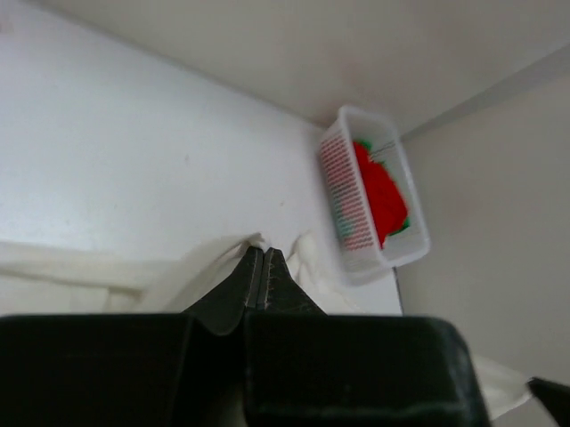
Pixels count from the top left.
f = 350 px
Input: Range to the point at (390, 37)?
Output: I'd estimate 599 millimeters.
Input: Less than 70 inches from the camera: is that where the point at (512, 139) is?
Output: yes
